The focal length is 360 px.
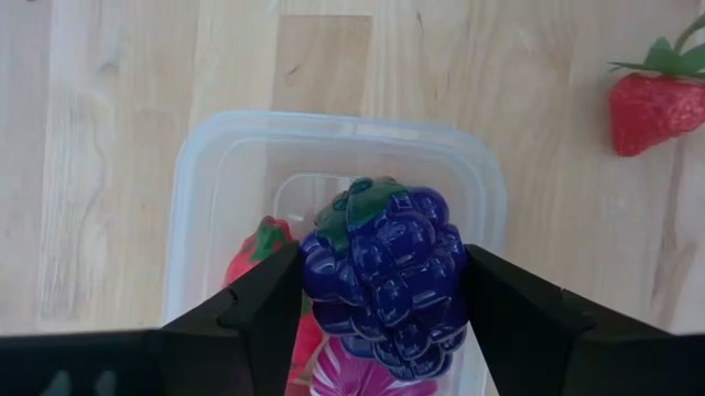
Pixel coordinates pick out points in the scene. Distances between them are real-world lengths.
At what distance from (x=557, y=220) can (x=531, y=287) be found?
0.334ft

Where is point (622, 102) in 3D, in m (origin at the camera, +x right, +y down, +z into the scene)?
(0.105, -0.039, 0.138)

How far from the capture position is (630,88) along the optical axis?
134mm

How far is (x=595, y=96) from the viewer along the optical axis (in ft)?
0.511

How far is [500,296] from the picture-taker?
0.082m

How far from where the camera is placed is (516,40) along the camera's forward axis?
161mm

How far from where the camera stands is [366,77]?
0.174 metres

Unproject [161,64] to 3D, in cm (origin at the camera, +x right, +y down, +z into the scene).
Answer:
(-10.7, -7.5, 19.4)

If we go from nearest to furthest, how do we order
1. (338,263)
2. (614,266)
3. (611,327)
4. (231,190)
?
(611,327) < (338,263) < (614,266) < (231,190)

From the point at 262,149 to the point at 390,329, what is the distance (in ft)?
0.407

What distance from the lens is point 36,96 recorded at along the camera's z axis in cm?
21.0

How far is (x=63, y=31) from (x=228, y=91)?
112mm

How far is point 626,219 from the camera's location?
155 mm

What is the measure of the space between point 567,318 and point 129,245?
8.54 inches

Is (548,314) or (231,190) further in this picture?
(231,190)

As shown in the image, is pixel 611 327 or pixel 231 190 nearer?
pixel 611 327

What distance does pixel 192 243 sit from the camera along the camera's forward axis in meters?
0.194
